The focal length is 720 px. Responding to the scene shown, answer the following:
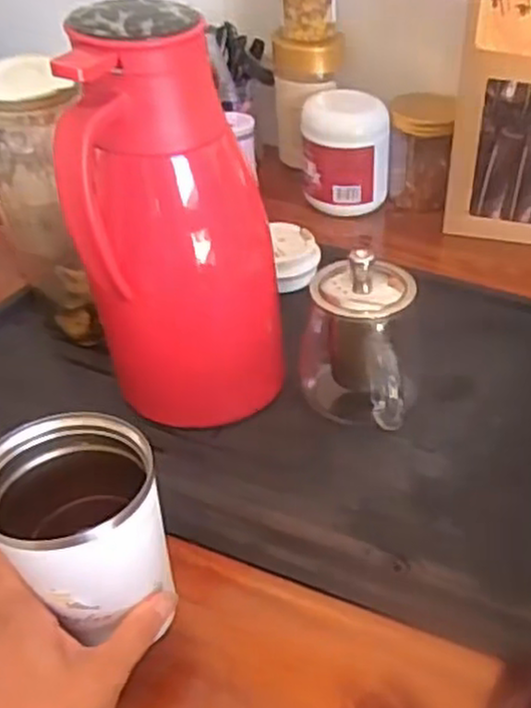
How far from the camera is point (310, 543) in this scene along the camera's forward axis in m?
0.48

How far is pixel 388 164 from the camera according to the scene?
0.78 metres

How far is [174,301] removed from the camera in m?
0.53

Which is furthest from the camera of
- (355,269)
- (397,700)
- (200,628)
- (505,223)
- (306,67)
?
(306,67)

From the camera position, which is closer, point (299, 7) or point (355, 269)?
point (355, 269)

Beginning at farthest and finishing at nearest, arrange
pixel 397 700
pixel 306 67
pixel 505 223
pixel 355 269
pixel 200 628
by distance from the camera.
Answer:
pixel 306 67 → pixel 505 223 → pixel 355 269 → pixel 200 628 → pixel 397 700

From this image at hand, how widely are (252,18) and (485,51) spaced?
0.948 feet

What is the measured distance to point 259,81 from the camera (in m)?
0.85

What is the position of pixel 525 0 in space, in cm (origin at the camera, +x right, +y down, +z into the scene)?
(21.7, -28.4, 61.5)

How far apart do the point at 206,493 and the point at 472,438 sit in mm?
209

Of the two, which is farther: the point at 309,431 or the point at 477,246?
the point at 477,246

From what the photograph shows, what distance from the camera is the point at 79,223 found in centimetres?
46.9

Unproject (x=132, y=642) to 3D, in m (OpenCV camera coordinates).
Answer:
(-0.069, 0.153, 0.376)

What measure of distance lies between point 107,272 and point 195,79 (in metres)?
0.13

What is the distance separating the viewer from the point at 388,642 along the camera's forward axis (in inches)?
16.24

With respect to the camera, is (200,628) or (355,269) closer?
(200,628)

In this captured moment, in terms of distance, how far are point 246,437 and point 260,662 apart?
0.20 metres

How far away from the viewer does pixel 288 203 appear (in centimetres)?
82.1

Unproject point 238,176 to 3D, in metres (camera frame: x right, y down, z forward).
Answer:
(-0.013, -0.114, 0.519)

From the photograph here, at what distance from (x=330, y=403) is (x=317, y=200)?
11.55 inches

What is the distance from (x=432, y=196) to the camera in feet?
2.51

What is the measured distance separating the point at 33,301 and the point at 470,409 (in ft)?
1.29

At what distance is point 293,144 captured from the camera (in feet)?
2.75
